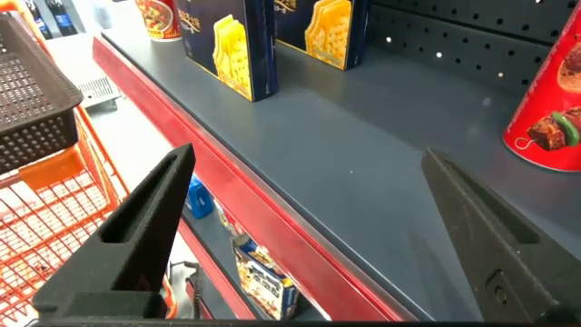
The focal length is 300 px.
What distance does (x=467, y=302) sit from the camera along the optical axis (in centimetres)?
15.9

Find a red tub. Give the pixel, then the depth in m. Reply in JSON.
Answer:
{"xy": [549, 113], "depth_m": 0.194}

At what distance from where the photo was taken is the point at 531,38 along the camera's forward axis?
271 mm

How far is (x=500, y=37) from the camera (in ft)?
0.939

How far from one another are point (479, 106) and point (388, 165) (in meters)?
0.121

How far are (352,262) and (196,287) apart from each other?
2.989 ft

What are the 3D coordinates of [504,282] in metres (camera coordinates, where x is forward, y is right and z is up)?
(0.077, 0.056, -0.031)

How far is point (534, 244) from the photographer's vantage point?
76 mm

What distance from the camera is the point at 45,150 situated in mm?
448

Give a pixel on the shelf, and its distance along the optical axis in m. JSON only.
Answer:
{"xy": [363, 154], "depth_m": 0.239}

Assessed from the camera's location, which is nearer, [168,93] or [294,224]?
[294,224]

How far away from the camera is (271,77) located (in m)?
0.305

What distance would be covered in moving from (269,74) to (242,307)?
44.9 centimetres

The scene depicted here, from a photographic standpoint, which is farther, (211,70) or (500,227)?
(211,70)

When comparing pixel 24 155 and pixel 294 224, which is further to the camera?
pixel 24 155

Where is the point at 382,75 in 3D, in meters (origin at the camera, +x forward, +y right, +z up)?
(0.321, 0.101, 0.094)

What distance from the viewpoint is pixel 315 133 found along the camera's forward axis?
0.859 ft

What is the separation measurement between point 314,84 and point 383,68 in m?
0.083

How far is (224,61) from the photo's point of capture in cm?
31.4
